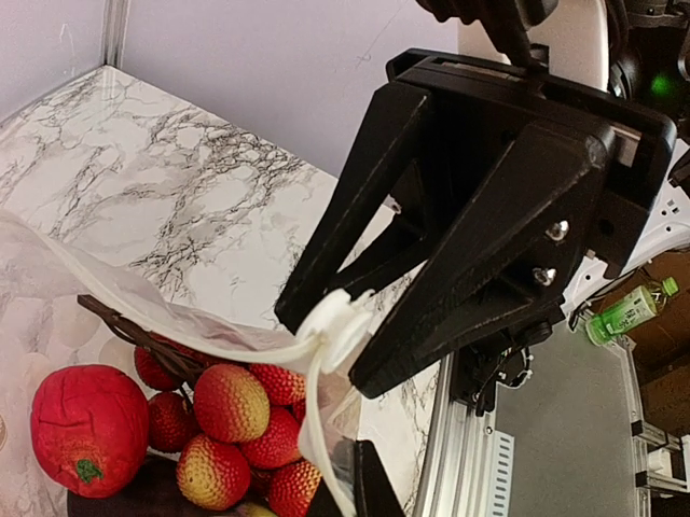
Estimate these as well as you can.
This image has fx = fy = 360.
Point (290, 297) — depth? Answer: Roughly 10 cm.
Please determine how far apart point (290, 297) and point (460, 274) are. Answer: Roughly 5 cm.
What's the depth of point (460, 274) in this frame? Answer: Roughly 8 cm.
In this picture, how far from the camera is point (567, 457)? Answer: Roughly 43 cm.
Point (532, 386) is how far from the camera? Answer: Roughly 48 cm.
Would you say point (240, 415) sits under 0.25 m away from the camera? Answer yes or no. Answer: Yes.
